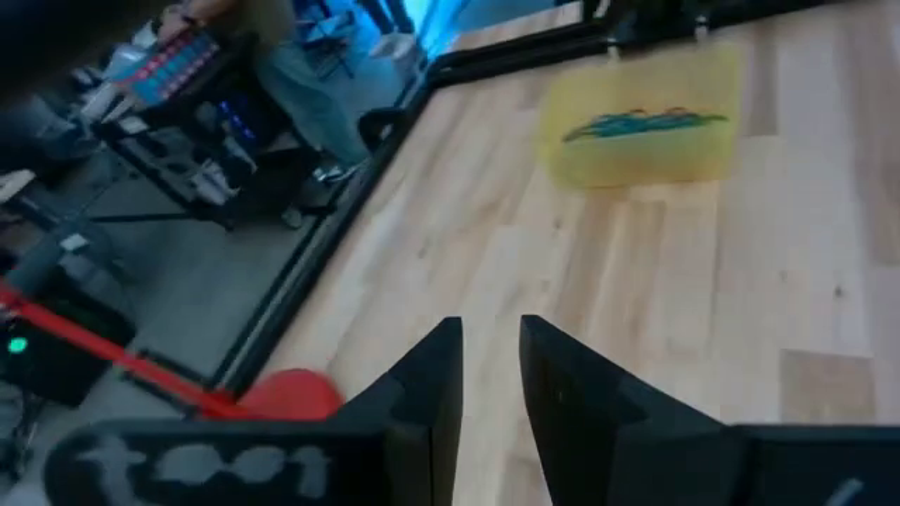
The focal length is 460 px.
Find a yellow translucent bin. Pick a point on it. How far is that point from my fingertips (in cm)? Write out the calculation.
Where the fingertips would meet: pixel (495, 337), depth ≈ 11.0 cm
Yellow translucent bin: pixel (639, 114), depth ≈ 51.6 cm
Ahead = object depth - fingertip depth = 51.6 - 11.0 = 40.6 cm
Right of the fingertips ≈ 20.1 cm
Down from the fingertips ≈ -18.2 cm
Straight-line distance = √(ahead² + right² + down²) = √(40.6² + 20.1² + (-18.2)²) = 48.8 cm
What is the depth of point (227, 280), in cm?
236.6
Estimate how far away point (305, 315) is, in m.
0.56
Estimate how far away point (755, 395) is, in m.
0.30
